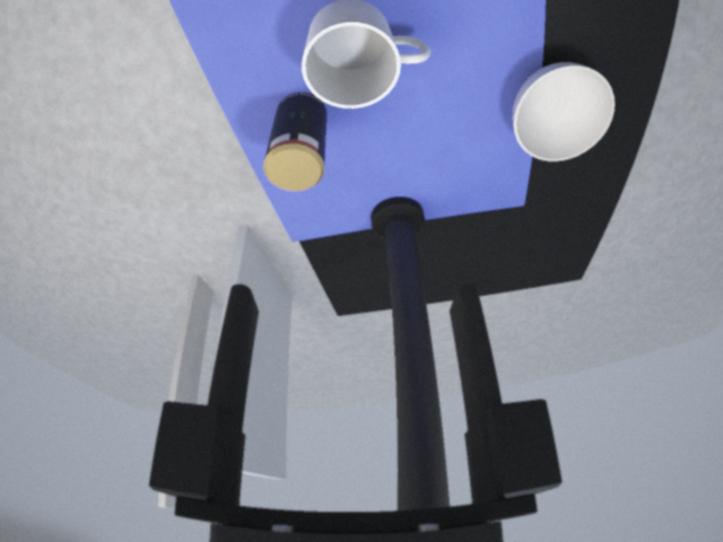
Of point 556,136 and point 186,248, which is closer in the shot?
point 556,136

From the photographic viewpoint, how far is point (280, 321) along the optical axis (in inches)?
78.16

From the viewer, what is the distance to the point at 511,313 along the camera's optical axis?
2.64 metres

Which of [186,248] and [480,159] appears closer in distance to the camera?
[480,159]

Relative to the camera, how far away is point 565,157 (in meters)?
0.45

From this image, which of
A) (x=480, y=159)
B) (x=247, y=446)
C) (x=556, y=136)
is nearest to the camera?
(x=556, y=136)

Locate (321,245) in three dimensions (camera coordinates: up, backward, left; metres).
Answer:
(0.047, -0.681, 0.073)

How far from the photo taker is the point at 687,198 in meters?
1.62

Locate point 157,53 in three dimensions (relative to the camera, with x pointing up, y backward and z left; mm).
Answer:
(738, -987, 692)

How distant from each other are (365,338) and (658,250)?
2297 millimetres

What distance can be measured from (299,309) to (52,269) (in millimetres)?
1775

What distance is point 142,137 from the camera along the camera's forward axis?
1.26 metres

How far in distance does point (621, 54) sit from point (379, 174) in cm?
40.5

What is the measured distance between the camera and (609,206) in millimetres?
610

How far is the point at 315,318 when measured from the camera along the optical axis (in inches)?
100.13

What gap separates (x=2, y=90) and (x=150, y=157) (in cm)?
80.2

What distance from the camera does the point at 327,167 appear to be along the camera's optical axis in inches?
20.88
